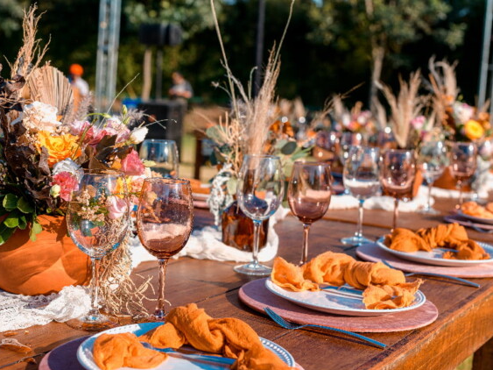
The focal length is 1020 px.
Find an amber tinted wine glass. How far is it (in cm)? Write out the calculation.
Pixel: (165, 224)
Opposite edges: (158, 318), (166, 178)
Span in pixels = √((166 - 158)² + (318 - 178)²) = 140 px
Real span ≈ 19.3 cm
Depth = focal length · real span / span in pixels = 1020 · 19.3 / 140 = 140.6 cm
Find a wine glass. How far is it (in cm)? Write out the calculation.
Pixel: (98, 229)
Opposite edges: (93, 329), (102, 169)
Span in pixels = √((102 - 93)² + (329 - 169)²) = 160 px
Real span ≈ 22.1 cm
Depth = focal length · real span / span in pixels = 1020 · 22.1 / 160 = 140.9 cm
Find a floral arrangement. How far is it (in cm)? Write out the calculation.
Pixel: (40, 142)
Opposite edges: (31, 238), (35, 7)
Span in pixels = √((35 - 31)² + (238 - 7)²) = 231 px
Real span ≈ 34.7 cm
Depth = focal length · real span / span in pixels = 1020 · 34.7 / 231 = 153.2 cm
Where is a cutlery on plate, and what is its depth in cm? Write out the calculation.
Pixel: (319, 326)
Opposite edges: (264, 311), (385, 345)
Span in pixels = √((385 - 264)² + (345 - 311)²) = 126 px
Real span ≈ 17.8 cm
Depth = focal length · real span / span in pixels = 1020 · 17.8 / 126 = 144.1 cm
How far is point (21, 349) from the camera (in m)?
1.308
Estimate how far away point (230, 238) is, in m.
1.967
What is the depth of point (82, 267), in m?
1.585
